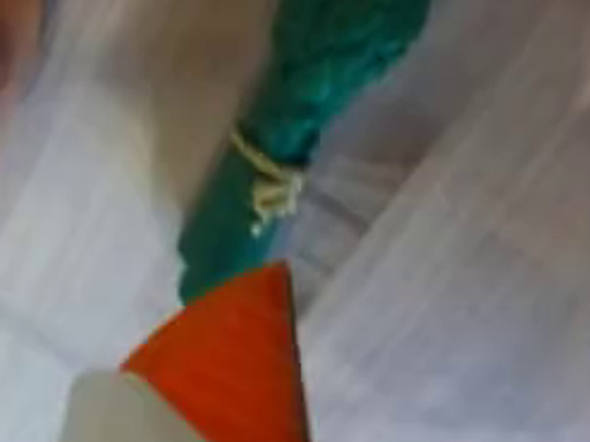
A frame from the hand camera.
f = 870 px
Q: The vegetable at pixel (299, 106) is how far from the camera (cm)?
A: 22.3
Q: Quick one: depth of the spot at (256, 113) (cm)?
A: 23.4
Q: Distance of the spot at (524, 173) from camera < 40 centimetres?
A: Yep.
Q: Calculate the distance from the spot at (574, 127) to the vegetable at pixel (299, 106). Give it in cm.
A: 7.6
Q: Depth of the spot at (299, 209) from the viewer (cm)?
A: 25.4
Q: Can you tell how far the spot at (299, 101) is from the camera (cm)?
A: 22.3
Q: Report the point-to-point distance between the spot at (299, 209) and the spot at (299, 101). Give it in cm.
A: 4.1
